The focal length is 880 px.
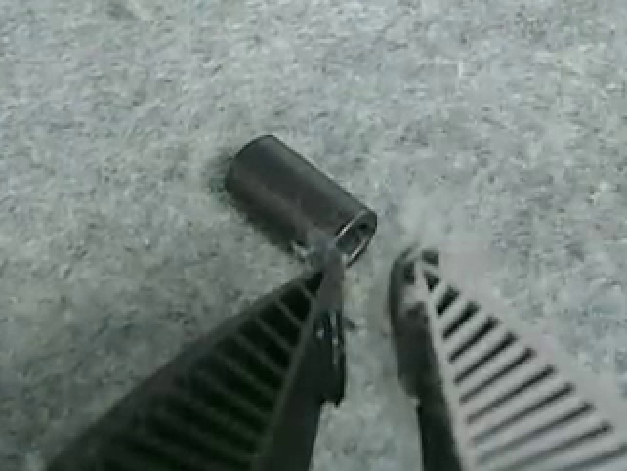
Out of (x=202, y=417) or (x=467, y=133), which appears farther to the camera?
(x=467, y=133)

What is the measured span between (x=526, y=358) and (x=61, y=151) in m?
0.161

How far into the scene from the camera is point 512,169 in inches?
8.37

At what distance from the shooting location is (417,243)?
20.5 centimetres

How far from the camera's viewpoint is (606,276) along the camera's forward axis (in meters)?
0.195

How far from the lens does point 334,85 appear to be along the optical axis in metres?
0.233

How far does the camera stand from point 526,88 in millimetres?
225

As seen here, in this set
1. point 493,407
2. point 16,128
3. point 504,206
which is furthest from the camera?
point 16,128

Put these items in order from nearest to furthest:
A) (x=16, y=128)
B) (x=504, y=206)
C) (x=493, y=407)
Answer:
(x=493, y=407) < (x=504, y=206) < (x=16, y=128)

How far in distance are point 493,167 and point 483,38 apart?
0.044m

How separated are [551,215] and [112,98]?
0.394 ft

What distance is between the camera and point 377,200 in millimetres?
213

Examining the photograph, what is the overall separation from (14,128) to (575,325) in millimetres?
151

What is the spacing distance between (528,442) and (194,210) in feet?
0.458

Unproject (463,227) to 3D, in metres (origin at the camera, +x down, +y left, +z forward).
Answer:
(-0.002, -0.035, 0.206)

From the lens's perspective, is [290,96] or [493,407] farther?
[290,96]

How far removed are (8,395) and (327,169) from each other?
0.086 meters

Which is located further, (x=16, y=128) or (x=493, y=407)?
(x=16, y=128)

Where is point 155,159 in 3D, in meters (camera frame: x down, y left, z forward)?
(-0.020, 0.040, 0.228)

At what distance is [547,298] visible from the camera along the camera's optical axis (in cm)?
19.4

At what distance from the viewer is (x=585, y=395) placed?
0.096 m

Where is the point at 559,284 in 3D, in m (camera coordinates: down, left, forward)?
(0.011, -0.055, 0.196)

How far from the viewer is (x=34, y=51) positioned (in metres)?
0.252
